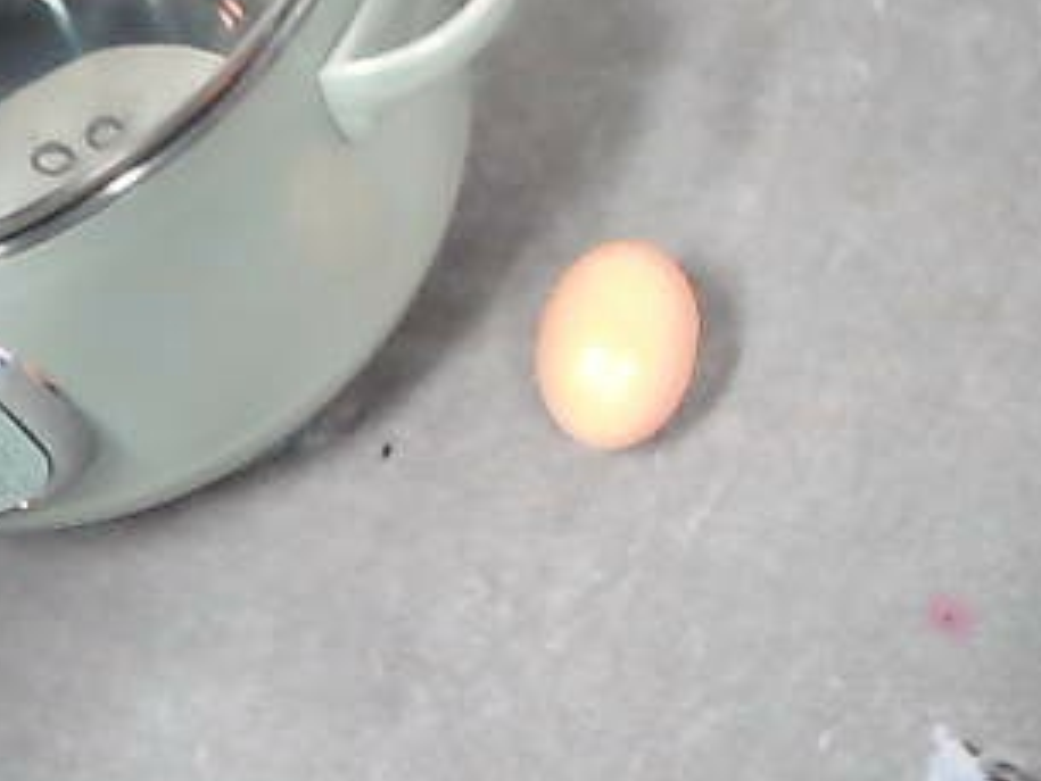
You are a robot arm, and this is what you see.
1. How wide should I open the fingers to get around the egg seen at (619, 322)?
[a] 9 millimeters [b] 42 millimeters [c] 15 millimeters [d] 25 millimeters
b
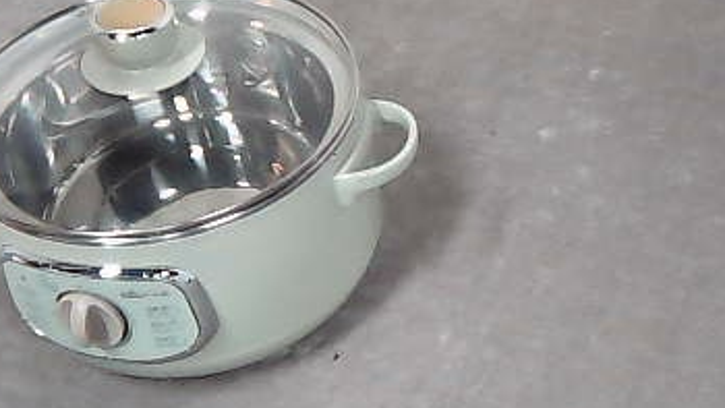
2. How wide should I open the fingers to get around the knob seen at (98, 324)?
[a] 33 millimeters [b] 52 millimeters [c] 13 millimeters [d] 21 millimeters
a
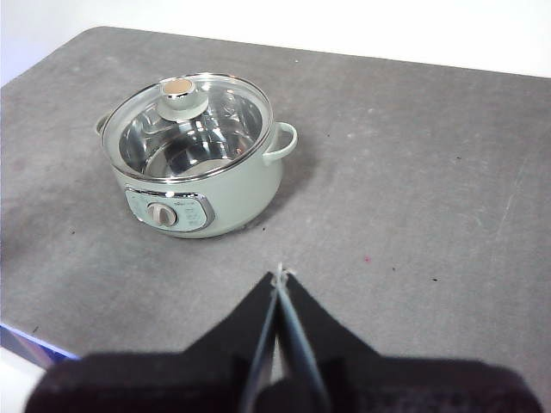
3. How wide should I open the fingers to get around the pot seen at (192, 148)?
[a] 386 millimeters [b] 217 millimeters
b
